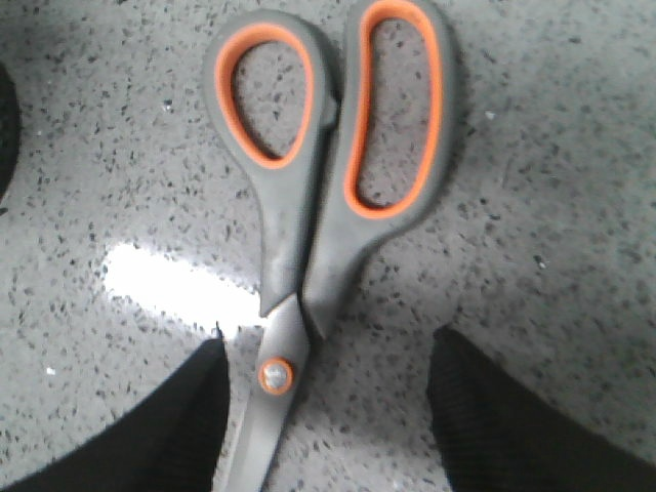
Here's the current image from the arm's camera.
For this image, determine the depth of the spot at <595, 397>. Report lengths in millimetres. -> The range from the camera to the spot at <595, 397> is 153 millimetres.
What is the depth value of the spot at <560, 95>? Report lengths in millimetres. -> The depth of the spot at <560, 95> is 155 millimetres.
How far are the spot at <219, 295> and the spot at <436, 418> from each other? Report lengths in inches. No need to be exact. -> Going straight from the spot at <219, 295> to the spot at <436, 418> covers 3 inches.
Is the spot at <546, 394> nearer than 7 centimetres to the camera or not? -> nope
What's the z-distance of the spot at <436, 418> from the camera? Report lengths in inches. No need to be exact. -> The range from the camera to the spot at <436, 418> is 4 inches.
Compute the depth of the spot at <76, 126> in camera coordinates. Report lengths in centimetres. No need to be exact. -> Looking through the camera, the spot at <76, 126> is about 17 centimetres away.
